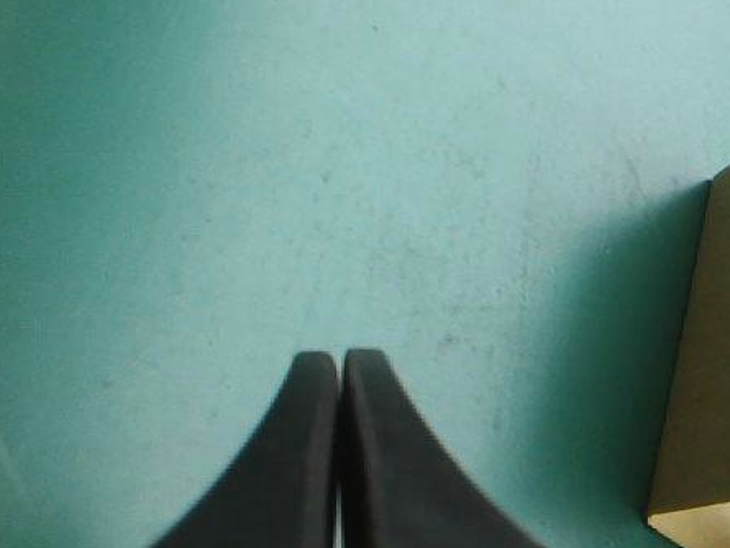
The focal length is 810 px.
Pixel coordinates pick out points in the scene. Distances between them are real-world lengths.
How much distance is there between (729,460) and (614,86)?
198mm

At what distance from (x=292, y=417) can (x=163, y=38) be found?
0.245 meters

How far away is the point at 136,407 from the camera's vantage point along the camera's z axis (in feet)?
0.840

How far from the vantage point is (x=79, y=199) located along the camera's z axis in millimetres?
270

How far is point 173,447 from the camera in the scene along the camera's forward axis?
25.7cm

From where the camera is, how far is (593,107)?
1.296ft

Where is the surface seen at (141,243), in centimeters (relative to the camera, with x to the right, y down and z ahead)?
(-7.6, -1.0, 27.4)

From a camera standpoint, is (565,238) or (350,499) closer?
(350,499)

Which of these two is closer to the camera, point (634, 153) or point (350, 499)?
point (350, 499)

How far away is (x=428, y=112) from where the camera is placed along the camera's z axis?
349 millimetres

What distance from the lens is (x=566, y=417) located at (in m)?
0.324

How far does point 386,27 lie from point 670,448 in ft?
0.690

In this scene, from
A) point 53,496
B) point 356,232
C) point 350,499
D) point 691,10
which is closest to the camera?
point 350,499

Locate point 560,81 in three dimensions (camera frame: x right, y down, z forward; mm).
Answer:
(95, -94, 393)

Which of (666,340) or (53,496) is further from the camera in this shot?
(666,340)

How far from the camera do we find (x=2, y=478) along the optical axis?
0.234m

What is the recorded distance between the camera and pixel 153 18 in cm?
30.7

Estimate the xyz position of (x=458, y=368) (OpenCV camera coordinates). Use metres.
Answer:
(0.035, 0.035, 0.311)

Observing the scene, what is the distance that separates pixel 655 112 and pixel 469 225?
14.4cm

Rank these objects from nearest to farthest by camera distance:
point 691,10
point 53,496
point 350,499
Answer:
point 350,499 → point 53,496 → point 691,10

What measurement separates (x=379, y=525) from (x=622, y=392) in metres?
0.284

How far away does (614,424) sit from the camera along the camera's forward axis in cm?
33.3

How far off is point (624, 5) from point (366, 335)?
257 mm
